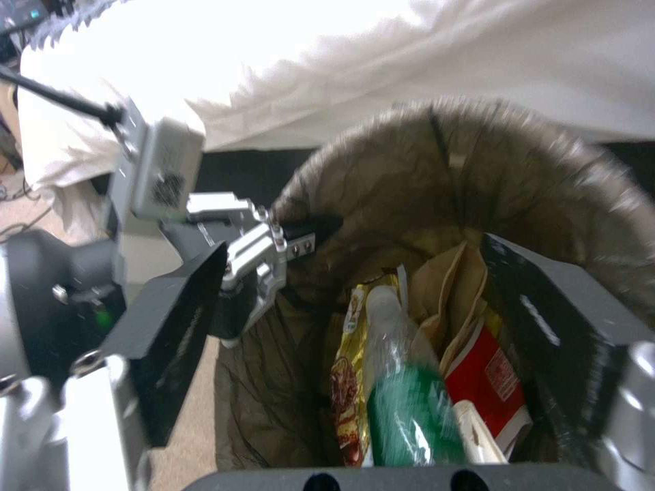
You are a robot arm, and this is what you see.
> depth of the spot at pixel x=570, y=65
Answer in m.
That's 0.353 m.
> How far back is the spot at pixel x=406, y=91 relative to the spot at pixel x=467, y=27, as seen by the camera? Answer in m.
Roughly 0.084 m.
> Which one is farther, camera-wise: the spot at pixel x=244, y=23 or the spot at pixel x=73, y=146?
Farther: the spot at pixel x=73, y=146
> What depth does the camera see the spot at pixel x=179, y=60 at? Answer in m.
It's 0.566 m away.
